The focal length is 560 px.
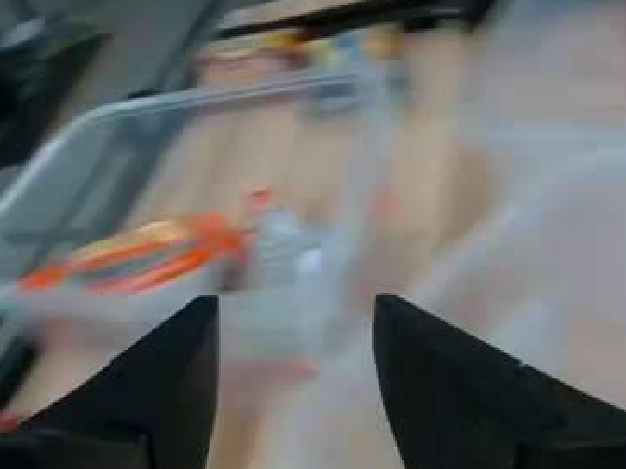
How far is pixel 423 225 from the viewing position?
0.455 meters

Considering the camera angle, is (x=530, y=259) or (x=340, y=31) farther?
(x=340, y=31)

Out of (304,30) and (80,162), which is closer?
(80,162)

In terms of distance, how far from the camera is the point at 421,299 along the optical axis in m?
0.218

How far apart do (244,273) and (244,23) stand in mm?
602

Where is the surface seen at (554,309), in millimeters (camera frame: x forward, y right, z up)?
(363, 146, -46)

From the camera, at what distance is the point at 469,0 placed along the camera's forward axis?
0.628 metres

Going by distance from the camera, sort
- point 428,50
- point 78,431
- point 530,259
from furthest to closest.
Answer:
point 428,50 → point 530,259 → point 78,431

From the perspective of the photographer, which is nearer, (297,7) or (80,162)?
(80,162)

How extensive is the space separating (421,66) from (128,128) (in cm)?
34.2

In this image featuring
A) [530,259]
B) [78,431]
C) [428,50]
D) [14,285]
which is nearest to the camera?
[78,431]

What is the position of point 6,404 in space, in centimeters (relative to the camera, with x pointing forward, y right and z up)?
(42.5, -24.9, -13.8)

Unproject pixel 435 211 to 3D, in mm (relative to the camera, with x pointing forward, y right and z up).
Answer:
(461, 96, 19)

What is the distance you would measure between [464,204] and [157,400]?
41.8cm

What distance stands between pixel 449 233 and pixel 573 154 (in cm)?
20.1

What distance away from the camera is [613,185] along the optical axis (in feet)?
0.773

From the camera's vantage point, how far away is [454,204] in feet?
1.508

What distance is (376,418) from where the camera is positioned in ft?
1.150

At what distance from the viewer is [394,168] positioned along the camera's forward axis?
514 millimetres

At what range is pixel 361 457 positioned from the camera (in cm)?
33.6

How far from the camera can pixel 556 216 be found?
0.237 metres

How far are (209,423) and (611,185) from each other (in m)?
0.203

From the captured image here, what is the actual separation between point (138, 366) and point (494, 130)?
0.789ft
